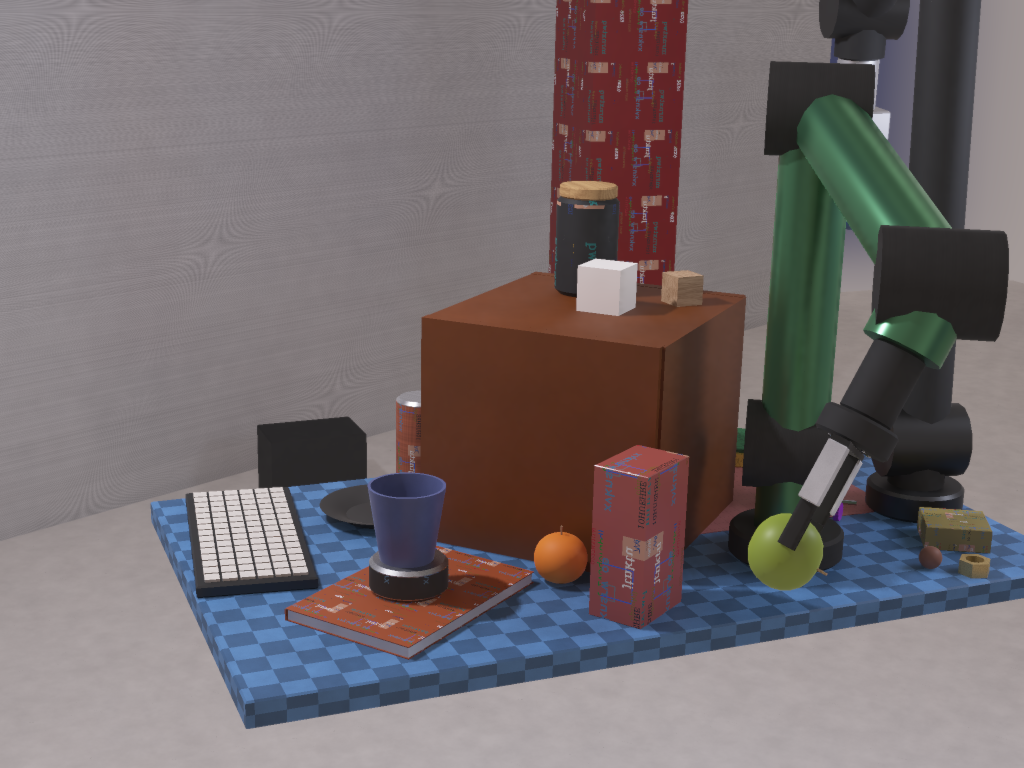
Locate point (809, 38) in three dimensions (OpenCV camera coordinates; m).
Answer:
(1.318, -1.531, 6.464)

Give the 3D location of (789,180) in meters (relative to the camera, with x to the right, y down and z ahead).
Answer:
(0.300, -0.220, 1.575)

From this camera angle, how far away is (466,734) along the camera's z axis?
2.987m

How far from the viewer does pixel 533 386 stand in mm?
1627

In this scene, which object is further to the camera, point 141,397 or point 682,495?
point 141,397

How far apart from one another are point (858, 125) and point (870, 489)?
1.842ft

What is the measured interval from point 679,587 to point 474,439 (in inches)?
11.49

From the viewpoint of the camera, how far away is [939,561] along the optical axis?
5.492 feet

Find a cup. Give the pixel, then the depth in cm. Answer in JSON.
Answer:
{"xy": [406, 517], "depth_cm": 150.5}

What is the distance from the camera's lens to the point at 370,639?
1.457m

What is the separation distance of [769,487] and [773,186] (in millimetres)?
4986

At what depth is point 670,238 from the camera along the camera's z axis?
3.824m

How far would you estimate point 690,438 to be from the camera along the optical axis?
1.684m

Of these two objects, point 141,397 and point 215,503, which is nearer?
point 215,503

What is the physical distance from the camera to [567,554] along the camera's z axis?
1.594 m

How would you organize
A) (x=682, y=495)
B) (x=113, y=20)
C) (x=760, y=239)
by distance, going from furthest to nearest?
(x=760, y=239) > (x=113, y=20) > (x=682, y=495)

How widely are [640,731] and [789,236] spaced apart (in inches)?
65.94

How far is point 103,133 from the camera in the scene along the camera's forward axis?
3.934m

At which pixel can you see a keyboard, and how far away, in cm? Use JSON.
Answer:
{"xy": [247, 543], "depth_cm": 167.1}
